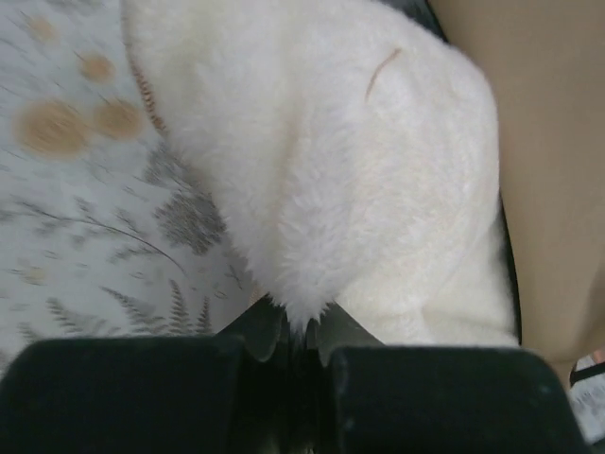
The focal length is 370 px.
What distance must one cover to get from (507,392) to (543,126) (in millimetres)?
272

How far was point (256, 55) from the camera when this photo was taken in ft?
0.370

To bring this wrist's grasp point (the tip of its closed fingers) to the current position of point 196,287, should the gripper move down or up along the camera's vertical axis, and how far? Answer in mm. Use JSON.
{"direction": "down", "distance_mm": 22}

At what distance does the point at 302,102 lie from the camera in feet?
0.362

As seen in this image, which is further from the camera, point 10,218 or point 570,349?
point 570,349

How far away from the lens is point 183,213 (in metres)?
0.272

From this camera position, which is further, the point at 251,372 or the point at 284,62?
the point at 284,62

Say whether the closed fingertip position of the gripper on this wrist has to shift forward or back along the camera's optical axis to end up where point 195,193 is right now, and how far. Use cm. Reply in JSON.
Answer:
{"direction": "forward", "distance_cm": 12.8}

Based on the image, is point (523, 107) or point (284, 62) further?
point (523, 107)

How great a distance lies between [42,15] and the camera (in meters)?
0.246

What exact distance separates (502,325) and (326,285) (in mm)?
245

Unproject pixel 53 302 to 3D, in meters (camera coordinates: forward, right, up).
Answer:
(0.228, -0.156, -0.045)

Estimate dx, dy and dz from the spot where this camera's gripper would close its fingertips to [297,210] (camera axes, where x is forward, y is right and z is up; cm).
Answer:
(-4.8, 0.0, 2.5)

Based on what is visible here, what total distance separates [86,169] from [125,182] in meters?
0.025

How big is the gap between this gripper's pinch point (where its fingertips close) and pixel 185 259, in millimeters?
146

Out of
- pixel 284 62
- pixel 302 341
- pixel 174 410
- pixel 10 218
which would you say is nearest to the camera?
pixel 174 410

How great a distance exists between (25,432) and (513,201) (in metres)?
0.296

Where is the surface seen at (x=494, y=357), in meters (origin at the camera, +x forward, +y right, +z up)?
(0.033, 0.017, -0.012)

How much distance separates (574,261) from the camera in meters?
0.244

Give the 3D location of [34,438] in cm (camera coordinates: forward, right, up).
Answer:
(2.9, -2.1, -1.7)

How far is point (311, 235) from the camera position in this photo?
0.329 ft

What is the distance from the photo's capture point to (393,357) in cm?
3.4

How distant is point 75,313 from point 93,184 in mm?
85

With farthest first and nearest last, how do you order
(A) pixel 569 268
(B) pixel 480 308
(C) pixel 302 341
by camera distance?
1. (B) pixel 480 308
2. (A) pixel 569 268
3. (C) pixel 302 341

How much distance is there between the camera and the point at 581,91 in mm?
230

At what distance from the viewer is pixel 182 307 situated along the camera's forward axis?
263 millimetres

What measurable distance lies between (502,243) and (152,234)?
0.262 meters
